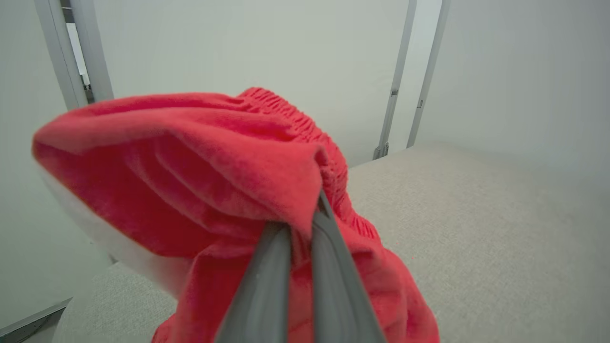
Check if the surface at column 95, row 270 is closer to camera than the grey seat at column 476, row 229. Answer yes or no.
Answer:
no
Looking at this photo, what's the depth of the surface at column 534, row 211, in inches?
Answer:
approximately 17.9 inches
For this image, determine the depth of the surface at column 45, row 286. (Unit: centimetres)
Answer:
approximately 48.4 centimetres
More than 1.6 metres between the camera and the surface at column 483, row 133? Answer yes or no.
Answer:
no
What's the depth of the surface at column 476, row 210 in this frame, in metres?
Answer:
approximately 0.434 metres
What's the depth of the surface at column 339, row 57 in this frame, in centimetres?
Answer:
approximately 79.4 centimetres
